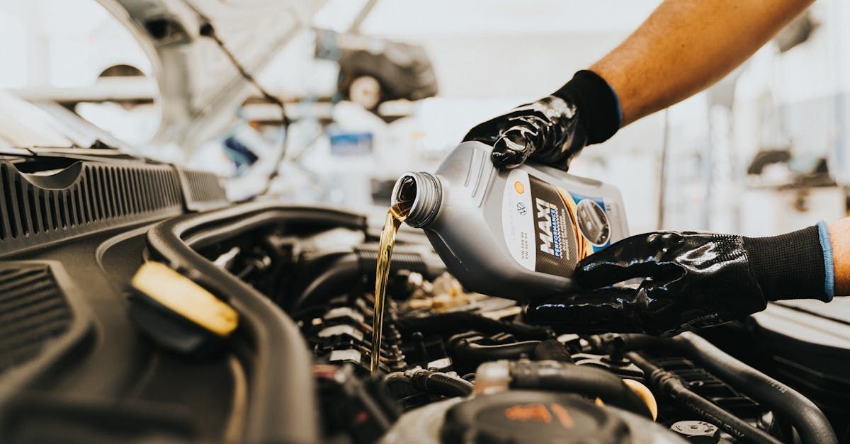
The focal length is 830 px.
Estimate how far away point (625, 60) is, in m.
0.869
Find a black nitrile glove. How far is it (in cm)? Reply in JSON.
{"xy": [687, 282], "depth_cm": 67.7}
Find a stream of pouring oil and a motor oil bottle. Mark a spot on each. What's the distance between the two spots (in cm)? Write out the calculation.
Stream of pouring oil: pixel (383, 273), depth: about 70.9 cm
Motor oil bottle: pixel (511, 221), depth: about 72.2 cm
Difference in the image plane: about 11.9 cm
Depth difference = 72.2 - 70.9 = 1.3 cm
Straight-line distance = sqrt(difference in the image plane^2 + depth difference^2) = sqrt(11.9^2 + 1.3^2) = 12.0 cm
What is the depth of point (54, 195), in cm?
61.5
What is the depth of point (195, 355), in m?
0.421
